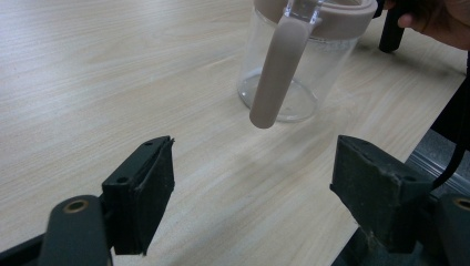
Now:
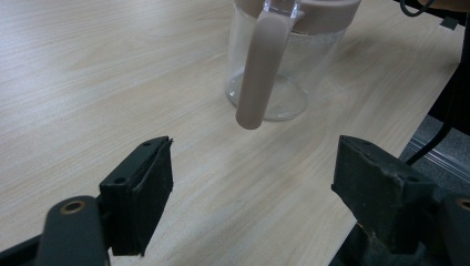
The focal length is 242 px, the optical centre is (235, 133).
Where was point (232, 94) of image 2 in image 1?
[244, 94]
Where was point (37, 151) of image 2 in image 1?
[57, 138]
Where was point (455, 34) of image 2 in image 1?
[460, 51]
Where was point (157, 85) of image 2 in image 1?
[173, 82]
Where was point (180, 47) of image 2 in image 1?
[194, 46]
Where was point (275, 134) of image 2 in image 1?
[285, 135]
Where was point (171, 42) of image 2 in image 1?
[186, 42]
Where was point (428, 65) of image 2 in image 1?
[435, 77]
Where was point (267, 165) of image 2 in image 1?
[277, 164]
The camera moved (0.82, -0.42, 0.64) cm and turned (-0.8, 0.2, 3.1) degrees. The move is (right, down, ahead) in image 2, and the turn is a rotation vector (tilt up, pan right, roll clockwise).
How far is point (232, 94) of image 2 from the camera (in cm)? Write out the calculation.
Same point in image 1: (244, 94)
Lens distortion: small
With the camera's turn undone = (244, 94) rotated by (0.8, -0.2, -3.1) degrees = (241, 90)
Disparity in x = 241 - 232 = 9 px, too small to triangulate
Estimated depth ≈ 20.3 cm
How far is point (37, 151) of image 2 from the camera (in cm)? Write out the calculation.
Same point in image 1: (57, 138)
Lens distortion: small
With the camera's turn undone = (57, 138) rotated by (0.8, -0.2, -3.1) degrees = (56, 144)
Disparity in x = 56 - 37 = 19 px
Pixels from centre = 56 - 235 = -179 px
Depth = (focal length × move right - pixels from centre × move ahead) / disparity = (242 × 0.82 - (-179) × 0.64) / 19 = (198.44 - (-114.56)) / 19 = 313 / 19 = 16.5 cm
